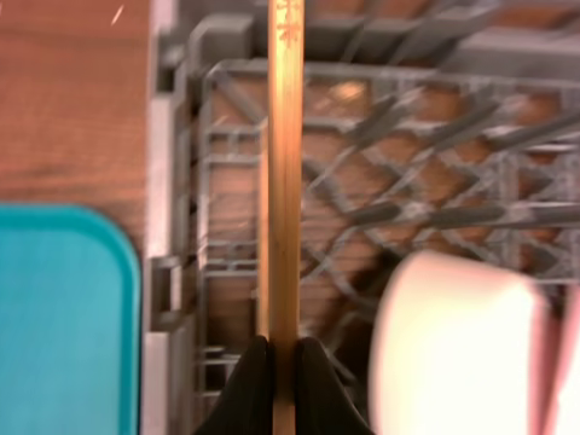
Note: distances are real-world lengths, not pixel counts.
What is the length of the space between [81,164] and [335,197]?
16.7cm

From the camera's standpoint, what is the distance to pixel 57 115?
0.833 ft

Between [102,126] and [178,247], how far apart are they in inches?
5.49

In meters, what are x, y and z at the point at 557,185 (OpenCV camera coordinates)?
(0.178, -0.021, 0.262)

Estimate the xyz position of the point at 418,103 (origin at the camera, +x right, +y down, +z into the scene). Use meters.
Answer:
(0.087, -0.077, 0.266)

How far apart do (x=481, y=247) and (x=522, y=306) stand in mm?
113

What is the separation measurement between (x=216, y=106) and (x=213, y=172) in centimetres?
4.2

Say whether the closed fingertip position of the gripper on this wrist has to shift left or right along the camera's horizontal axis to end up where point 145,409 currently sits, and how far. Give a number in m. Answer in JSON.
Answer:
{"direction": "left", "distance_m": 0.054}

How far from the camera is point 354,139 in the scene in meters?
0.252

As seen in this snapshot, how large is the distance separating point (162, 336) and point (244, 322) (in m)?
0.098

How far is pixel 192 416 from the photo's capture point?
0.636ft

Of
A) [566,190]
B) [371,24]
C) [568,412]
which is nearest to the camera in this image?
[568,412]

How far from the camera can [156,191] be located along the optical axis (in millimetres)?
157

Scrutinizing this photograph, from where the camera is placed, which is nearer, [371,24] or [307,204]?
[371,24]

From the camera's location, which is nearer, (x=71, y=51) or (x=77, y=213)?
(x=77, y=213)

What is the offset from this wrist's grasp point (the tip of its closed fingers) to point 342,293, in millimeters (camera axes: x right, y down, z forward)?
(36, 14, 160)

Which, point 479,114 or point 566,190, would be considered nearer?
point 479,114

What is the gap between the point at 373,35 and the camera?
228 millimetres

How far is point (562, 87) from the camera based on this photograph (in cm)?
27.7

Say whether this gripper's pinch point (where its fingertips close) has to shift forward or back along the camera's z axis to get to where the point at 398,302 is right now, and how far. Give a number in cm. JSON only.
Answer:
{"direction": "forward", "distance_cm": 7.4}

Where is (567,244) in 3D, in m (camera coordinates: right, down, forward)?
(0.190, 0.019, 0.270)

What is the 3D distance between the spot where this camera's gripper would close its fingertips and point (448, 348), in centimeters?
9.1

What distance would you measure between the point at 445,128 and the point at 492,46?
0.052 m

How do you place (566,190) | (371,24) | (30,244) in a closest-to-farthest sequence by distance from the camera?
(371,24), (30,244), (566,190)

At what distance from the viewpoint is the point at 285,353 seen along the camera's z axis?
0.296 ft

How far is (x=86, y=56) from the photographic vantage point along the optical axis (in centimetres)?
25.9

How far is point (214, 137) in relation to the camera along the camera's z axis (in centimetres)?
24.8
